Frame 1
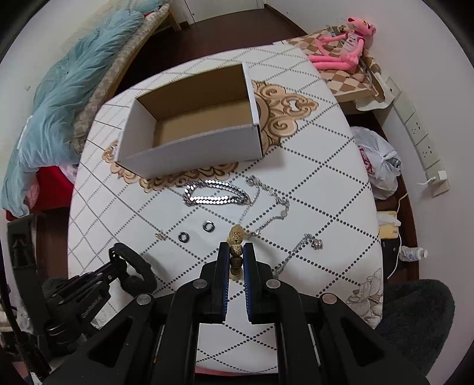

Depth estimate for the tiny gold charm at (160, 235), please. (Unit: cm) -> The depth at the tiny gold charm at (160, 235) is 23.2 cm.
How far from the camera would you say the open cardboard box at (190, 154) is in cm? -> From the look of it, the open cardboard box at (190, 154) is 20.5 cm from the camera.
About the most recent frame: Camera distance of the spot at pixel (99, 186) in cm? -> The depth of the spot at pixel (99, 186) is 28.9 cm.
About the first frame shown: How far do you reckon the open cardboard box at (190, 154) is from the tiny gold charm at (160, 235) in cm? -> From the open cardboard box at (190, 154) to the tiny gold charm at (160, 235) it is 11.6 cm.
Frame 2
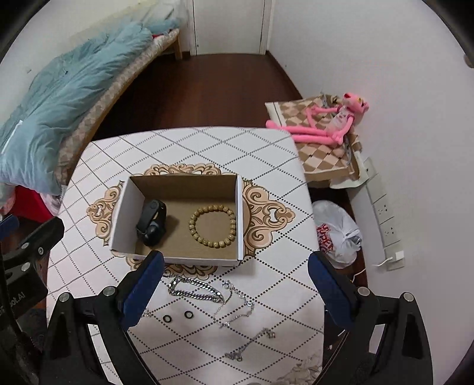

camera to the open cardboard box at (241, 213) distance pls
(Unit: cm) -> From where the picture was taken, the open cardboard box at (241, 213) is about 23.3 cm away.
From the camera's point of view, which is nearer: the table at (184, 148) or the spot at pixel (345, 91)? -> The nearer to the camera, of the table at (184, 148) and the spot at pixel (345, 91), is the table at (184, 148).
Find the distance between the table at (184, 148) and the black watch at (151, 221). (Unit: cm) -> Going straight from the table at (184, 148) to the black watch at (151, 221) covers 18.9 cm.
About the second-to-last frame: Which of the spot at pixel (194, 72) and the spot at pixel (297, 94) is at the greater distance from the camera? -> Measured from the camera, the farther of the spot at pixel (194, 72) and the spot at pixel (297, 94) is the spot at pixel (194, 72).
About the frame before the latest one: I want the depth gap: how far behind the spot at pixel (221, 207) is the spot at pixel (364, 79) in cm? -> The depth of the spot at pixel (364, 79) exceeds that of the spot at pixel (221, 207) by 24.9 cm.
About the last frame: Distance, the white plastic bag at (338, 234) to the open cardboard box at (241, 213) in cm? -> A straight line from the white plastic bag at (338, 234) to the open cardboard box at (241, 213) would be 50.5 cm long.
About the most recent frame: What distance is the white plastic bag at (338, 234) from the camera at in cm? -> The white plastic bag at (338, 234) sits 57.3 cm from the camera.
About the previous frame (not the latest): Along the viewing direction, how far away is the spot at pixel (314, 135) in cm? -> Relative to the camera, the spot at pixel (314, 135) sits at a depth of 22.3 cm.
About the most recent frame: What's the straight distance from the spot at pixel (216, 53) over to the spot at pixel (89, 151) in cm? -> distance from the spot at pixel (216, 53) to the spot at pixel (89, 151) is roughly 220.9 cm
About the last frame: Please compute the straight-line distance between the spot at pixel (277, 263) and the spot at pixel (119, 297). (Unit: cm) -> The distance from the spot at pixel (277, 263) to the spot at pixel (119, 297) is 25.0 cm.
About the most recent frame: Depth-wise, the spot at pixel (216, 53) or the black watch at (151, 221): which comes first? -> Of the spot at pixel (216, 53) and the black watch at (151, 221), the lower depth value goes to the black watch at (151, 221).
